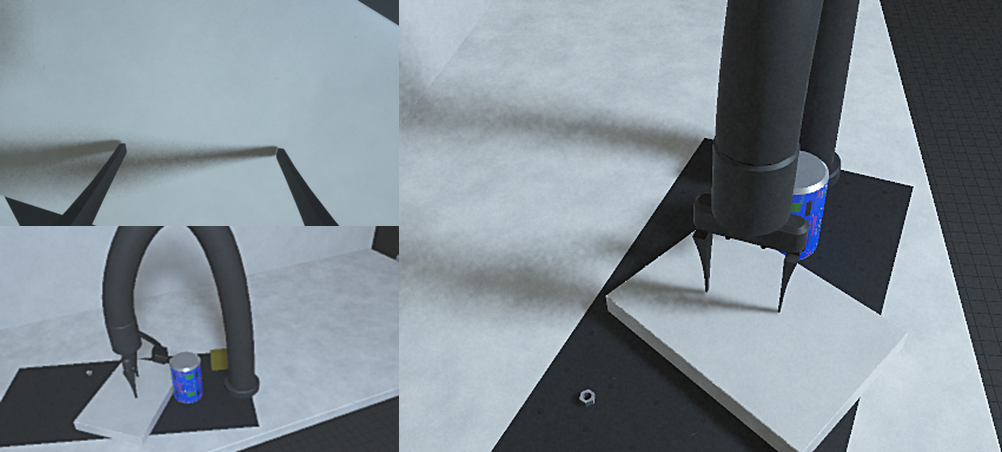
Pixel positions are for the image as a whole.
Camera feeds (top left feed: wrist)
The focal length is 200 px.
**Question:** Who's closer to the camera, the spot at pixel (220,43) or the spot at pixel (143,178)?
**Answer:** The spot at pixel (220,43)

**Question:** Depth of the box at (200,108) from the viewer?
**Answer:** 9.4 cm

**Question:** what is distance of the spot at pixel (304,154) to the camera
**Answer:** 10.3 cm

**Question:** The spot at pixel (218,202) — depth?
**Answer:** 12.2 cm

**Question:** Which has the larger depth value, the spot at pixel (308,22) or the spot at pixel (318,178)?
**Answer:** The spot at pixel (318,178)

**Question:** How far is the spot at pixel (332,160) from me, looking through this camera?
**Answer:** 10.4 cm

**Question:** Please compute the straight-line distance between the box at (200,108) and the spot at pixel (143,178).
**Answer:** 5.5 cm

